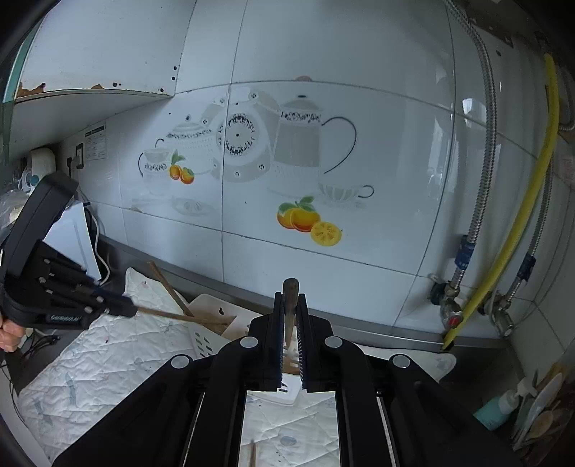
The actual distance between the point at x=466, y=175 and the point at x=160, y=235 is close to 573 mm.
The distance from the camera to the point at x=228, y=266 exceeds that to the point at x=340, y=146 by 133 mm.
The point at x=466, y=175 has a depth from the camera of 220 mm.
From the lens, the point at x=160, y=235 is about 431 mm away.
